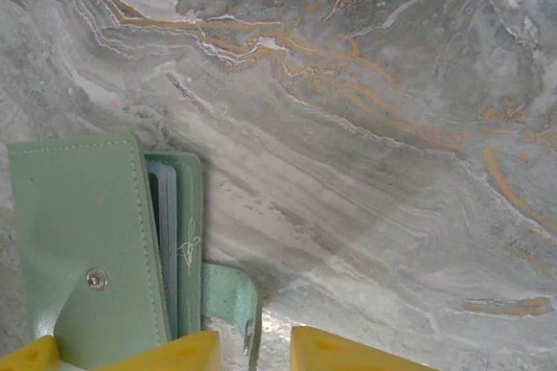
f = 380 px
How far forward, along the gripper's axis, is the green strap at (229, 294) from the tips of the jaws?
Approx. 0.046 metres.

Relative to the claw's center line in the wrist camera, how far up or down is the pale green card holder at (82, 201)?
Up 0.014 metres.

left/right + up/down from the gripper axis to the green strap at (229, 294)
Left 0.009 metres, down 0.021 metres.

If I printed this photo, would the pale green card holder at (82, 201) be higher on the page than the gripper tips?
Yes.

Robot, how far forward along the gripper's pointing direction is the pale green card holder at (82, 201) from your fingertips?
Approx. 0.056 metres.

